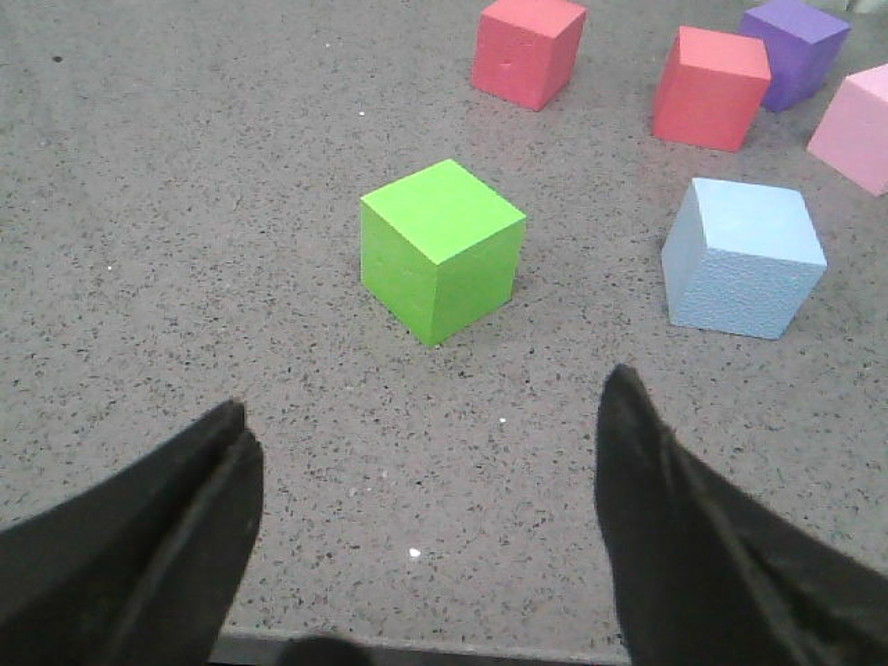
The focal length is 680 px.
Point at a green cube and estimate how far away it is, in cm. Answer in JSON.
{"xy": [441, 249], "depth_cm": 31.6}
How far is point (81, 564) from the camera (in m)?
0.067
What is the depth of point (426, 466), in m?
0.307
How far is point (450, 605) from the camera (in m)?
0.267
